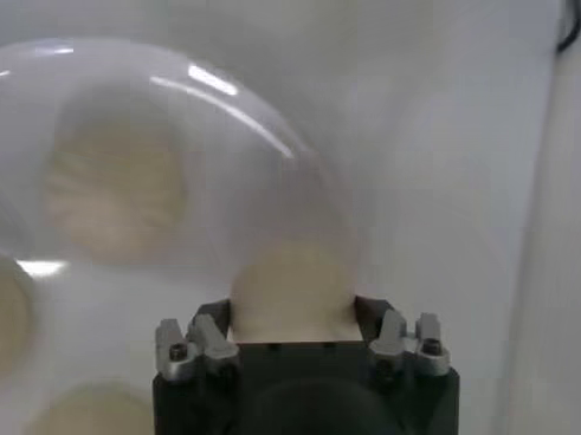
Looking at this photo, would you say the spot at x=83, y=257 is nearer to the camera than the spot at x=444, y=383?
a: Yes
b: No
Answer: b
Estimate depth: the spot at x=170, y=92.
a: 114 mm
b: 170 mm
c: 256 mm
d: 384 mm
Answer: c
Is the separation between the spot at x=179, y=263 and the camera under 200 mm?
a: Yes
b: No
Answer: b
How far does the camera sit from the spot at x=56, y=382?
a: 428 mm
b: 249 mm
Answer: b
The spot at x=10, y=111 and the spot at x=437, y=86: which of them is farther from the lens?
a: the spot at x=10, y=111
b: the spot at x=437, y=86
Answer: b
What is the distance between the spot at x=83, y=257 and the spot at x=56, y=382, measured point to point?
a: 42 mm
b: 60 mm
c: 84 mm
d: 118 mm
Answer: c
